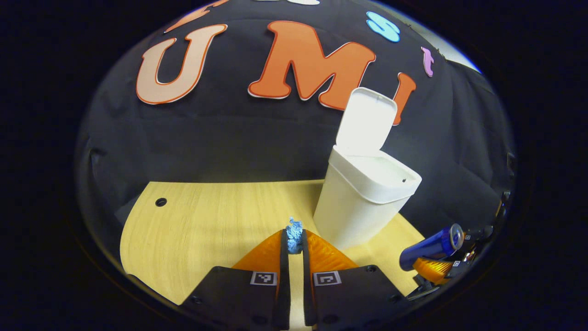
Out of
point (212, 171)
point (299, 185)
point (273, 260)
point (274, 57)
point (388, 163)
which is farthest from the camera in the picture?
point (299, 185)

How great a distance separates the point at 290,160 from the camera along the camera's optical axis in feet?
1.835

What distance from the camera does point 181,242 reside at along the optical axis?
286mm

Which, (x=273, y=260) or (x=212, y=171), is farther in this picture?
(x=212, y=171)

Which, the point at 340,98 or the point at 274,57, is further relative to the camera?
the point at 340,98

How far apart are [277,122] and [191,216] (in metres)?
0.458

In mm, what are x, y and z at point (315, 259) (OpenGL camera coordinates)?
(15, -67, -79)

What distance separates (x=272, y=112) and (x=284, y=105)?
1.74 inches

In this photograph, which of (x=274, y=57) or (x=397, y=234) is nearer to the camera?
(x=274, y=57)

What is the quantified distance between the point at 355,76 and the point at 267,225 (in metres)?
0.625

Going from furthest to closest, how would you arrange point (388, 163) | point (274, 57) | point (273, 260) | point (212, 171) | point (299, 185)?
point (299, 185)
point (212, 171)
point (388, 163)
point (274, 57)
point (273, 260)

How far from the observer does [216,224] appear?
1.299 ft

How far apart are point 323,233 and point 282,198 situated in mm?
230

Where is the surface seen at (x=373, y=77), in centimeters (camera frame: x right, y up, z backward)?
(28.4, 36.8, -36.8)

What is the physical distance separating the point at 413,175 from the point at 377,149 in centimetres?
15.8

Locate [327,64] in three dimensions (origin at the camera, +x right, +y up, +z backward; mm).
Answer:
(99, 342, -316)

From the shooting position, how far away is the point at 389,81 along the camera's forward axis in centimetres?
38.7

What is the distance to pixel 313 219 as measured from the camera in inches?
19.28

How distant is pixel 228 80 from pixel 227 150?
255mm

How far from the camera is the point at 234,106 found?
0.356m

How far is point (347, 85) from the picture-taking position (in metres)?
0.378

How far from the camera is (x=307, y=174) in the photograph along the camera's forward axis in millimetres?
629

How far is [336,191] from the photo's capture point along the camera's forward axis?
0.342 metres
